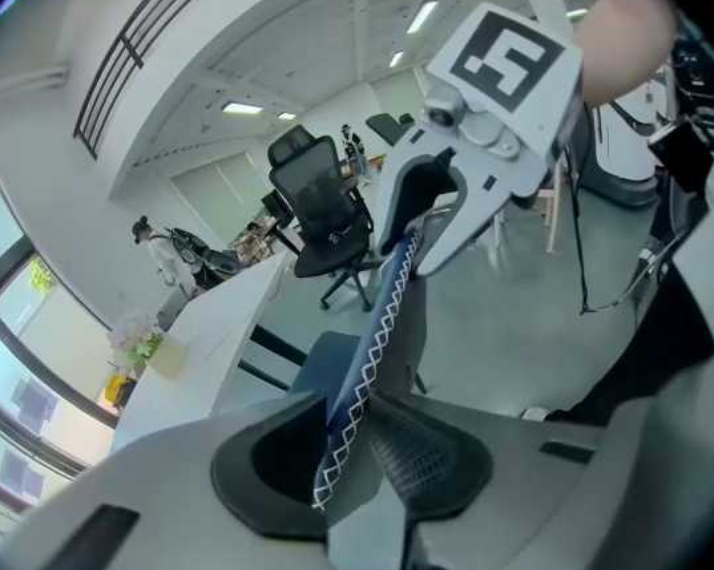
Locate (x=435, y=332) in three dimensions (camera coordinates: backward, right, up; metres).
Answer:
(-1.022, 0.422, -0.253)

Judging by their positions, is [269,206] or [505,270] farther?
[269,206]

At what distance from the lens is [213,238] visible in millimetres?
3366

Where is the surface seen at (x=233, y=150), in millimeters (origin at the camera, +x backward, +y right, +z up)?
(-4411, -3330, 3761)

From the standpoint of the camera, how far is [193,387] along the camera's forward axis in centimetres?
30.7

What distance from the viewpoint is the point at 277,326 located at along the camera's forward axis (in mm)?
1712

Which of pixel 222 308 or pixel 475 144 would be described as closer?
pixel 475 144

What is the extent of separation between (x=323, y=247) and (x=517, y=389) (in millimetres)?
1297

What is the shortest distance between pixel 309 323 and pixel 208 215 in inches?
145.80

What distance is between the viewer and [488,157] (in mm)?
113

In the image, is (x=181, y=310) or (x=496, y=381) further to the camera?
(x=181, y=310)

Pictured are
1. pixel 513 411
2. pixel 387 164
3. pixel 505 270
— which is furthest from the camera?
pixel 505 270

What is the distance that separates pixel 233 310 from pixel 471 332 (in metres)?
1.03

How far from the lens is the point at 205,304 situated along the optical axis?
63.1 centimetres

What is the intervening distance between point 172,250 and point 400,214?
8.304 ft

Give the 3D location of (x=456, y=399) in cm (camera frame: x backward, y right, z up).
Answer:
(-74.8, 43.9, -49.0)

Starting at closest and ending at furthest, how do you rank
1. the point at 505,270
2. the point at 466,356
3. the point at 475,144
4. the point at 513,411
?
1. the point at 475,144
2. the point at 513,411
3. the point at 466,356
4. the point at 505,270

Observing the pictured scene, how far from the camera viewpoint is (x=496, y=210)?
12.0 cm

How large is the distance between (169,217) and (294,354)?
12.155ft

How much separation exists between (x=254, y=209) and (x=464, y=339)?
19.061ft

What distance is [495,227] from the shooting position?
1.18 m

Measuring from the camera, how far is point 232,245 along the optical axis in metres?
3.79

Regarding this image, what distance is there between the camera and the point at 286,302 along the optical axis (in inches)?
76.22
